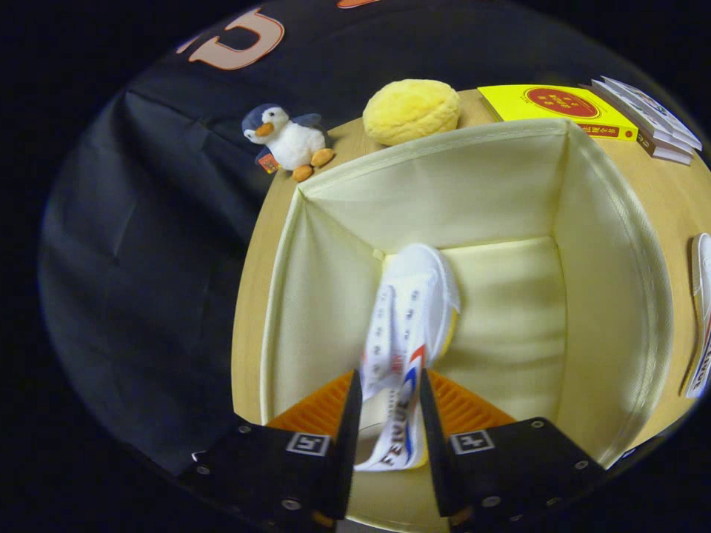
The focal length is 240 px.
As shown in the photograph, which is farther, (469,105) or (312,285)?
(469,105)

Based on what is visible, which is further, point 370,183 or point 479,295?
point 479,295

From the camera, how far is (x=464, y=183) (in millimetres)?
143

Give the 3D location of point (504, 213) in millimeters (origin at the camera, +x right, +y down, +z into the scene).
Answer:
(120, -52, 168)

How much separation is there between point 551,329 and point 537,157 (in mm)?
173

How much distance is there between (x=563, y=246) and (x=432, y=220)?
0.124 m

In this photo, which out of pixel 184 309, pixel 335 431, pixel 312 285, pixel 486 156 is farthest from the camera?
pixel 184 309

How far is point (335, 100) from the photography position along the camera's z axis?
0.564m

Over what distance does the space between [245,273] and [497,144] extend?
1.696ft

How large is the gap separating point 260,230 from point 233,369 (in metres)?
0.354

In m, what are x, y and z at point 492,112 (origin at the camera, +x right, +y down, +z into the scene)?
(0.223, -0.316, 0.292)

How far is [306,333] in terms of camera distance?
0.172m

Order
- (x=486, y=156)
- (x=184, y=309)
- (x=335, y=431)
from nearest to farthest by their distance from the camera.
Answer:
(x=335, y=431) < (x=486, y=156) < (x=184, y=309)

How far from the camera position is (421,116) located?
0.919 ft

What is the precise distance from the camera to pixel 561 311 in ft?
0.538

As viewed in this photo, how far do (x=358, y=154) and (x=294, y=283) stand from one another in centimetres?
39.1

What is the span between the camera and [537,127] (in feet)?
0.270

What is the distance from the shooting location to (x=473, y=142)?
0.108m

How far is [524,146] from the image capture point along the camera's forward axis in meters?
0.098

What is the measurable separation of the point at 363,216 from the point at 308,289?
0.082m

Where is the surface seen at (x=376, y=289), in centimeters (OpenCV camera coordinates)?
(2.3, 2.9, 26.4)

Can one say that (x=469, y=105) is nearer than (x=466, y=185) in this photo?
No

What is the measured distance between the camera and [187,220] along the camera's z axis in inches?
27.81
